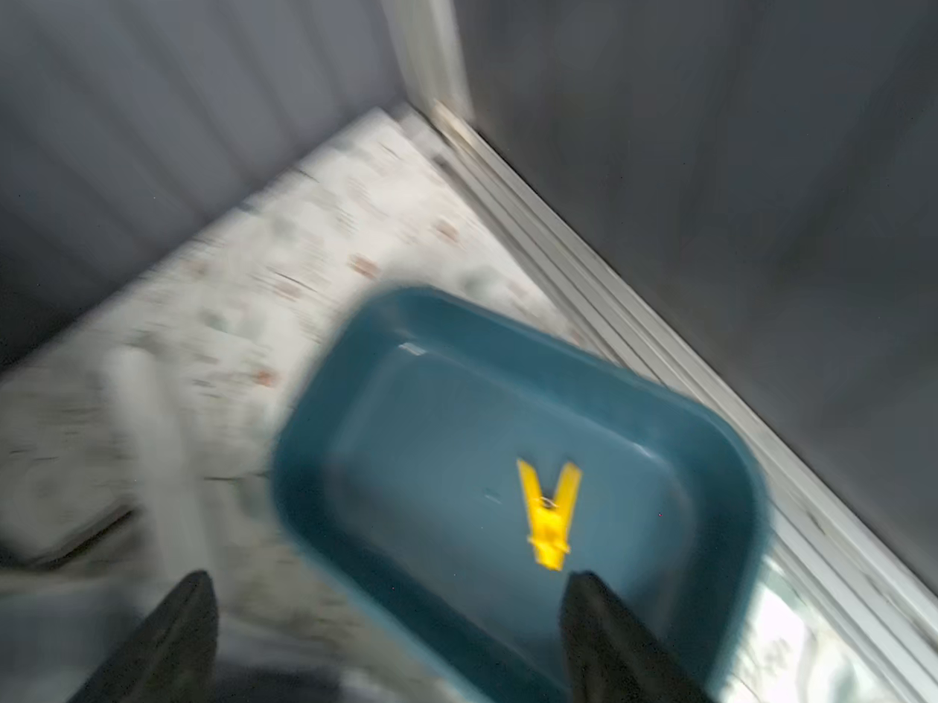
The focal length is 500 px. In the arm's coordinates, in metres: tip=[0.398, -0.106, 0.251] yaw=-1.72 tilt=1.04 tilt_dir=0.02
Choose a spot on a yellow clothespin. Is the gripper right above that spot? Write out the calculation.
Yellow clothespin: pixel (548, 513)
Spot straight below the gripper: (508, 633)
Error right in the picture ≈ 0.029 m
Error up in the picture ≈ 0.057 m
Picture right, in the arm's axes = (cos(yaw), sin(yaw)) = (cos(-1.72), sin(-1.72)) = (-0.149, -0.989)
Picture up, in the arm's axes = (-sin(yaw), cos(yaw)) = (0.989, -0.149)
Move = error right · picture right + error up · picture up = 0.029 · (-0.149, -0.989) + 0.057 · (0.989, -0.149) = (0.052, -0.037) m
Target = tip + move = (0.398, -0.106) + (0.052, -0.037) = (0.450, -0.143) m
Length of the move = √(0.052² + (-0.037)²) = 0.064 m
Lined up (within 0.02 m)? 0.064 ≥ 0.02, so no
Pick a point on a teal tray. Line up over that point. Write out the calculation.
Teal tray: pixel (440, 435)
Spot straight below the gripper: (508, 633)
Error right in the picture ≈ -0.034 m
Error up in the picture ≈ 0.107 m
Picture right, in the arm's axes = (cos(yaw), sin(yaw)) = (cos(-1.72), sin(-1.72)) = (-0.149, -0.989)
Picture up, in the arm's axes = (-sin(yaw), cos(yaw)) = (0.989, -0.149)
Move = error right · picture right + error up · picture up = -0.034 · (-0.149, -0.989) + 0.107 · (0.989, -0.149) = (0.111, 0.018) m
Target = tip + move = (0.398, -0.106) + (0.111, 0.018) = (0.509, -0.088) m
Length of the move = √(0.111² + 0.018²) = 0.112 m
Lined up already (within 0.02 m)? 0.112 ≥ 0.02, so no
